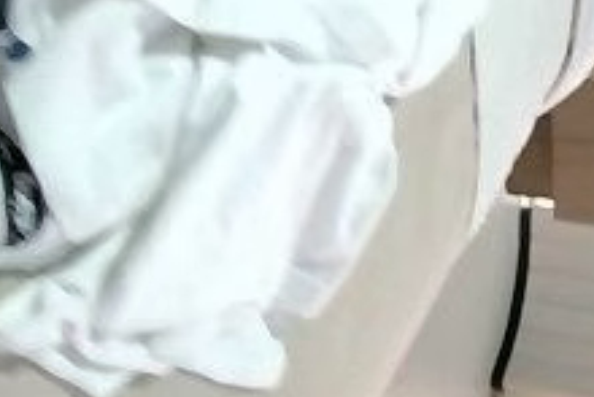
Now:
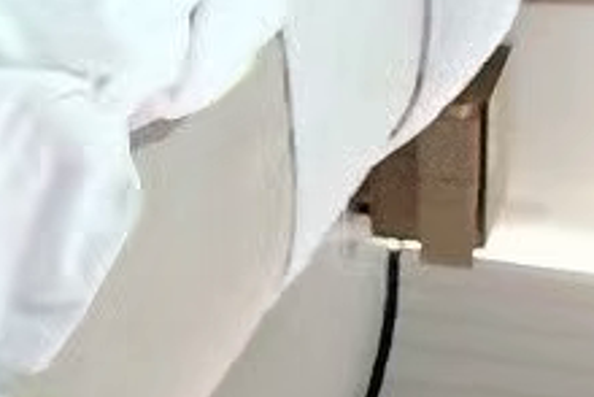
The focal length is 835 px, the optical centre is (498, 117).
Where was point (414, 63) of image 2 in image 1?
[566, 38]
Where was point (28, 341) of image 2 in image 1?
[305, 292]
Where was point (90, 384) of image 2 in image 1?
[333, 331]
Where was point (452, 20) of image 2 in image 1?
out of view
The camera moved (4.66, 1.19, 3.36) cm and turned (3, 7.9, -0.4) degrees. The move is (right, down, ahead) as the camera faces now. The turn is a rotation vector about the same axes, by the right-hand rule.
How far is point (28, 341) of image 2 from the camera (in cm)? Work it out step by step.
Same point in image 1: (305, 292)
Lens distortion: small
Without the rotation = (305, 292) rotated by (-3, -7.9, 0.4) degrees = (174, 345)
Shift in x = 174 - 28 = 146 px
Pixels from centre = 174 - 498 = -324 px
Depth = (focal length · move right - pixels from centre · move ahead) / shift = (835 · 4.66 - (-324) · 3.36) / 146 = (3891.1 - (-1088.64)) / 146 = 4979.74 / 146 = 34.1 cm
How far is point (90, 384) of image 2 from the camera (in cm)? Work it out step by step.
Same point in image 1: (333, 331)
Lens distortion: small
Without the rotation = (333, 331) rotated by (-3, -7.9, 0.4) degrees = (204, 386)
Shift in x = 204 - 90 = 114 px
Pixels from centre = 204 - 498 = -294 px
Depth = (focal length · move right - pixels from centre · move ahead) / shift = (835 · 4.66 - (-294) · 3.36) / 114 = (3891.1 - (-987.84)) / 114 = 4878.94 / 114 = 42.8 cm
